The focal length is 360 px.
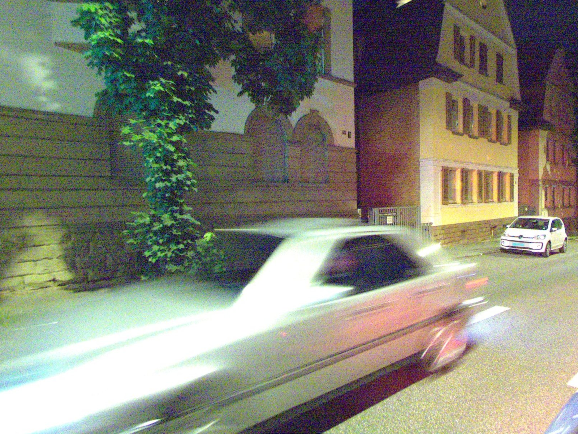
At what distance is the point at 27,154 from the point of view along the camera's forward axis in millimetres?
6195

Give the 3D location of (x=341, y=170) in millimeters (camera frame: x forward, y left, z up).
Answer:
(10961, -1607, 1389)

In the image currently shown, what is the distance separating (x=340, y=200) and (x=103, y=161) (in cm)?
653

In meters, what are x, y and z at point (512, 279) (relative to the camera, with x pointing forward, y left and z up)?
(8.22, -5.22, -1.39)

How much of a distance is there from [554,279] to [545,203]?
18128 mm

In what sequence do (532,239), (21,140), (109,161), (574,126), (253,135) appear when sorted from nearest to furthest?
(21,140), (109,161), (253,135), (532,239), (574,126)

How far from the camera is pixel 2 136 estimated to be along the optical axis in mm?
5967

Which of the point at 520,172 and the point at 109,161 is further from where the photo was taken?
the point at 520,172

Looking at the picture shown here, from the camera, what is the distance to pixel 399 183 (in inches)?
621

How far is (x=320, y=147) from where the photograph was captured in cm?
1064

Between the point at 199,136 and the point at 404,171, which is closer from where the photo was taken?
the point at 199,136

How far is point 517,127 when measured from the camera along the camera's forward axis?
19735 millimetres

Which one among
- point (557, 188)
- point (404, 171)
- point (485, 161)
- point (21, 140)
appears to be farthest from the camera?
point (557, 188)

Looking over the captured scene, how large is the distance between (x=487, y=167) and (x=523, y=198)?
8.40 metres

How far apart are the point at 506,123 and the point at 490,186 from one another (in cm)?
425

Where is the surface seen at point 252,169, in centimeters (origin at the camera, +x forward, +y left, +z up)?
(895, 90, 114)

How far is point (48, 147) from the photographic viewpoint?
635 centimetres

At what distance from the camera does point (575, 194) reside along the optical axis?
2760 cm

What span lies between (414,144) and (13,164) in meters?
13.5

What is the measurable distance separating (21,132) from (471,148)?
16.6m

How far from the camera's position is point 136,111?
4644mm

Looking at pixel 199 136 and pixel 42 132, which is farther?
pixel 199 136

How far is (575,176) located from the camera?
27.4 meters
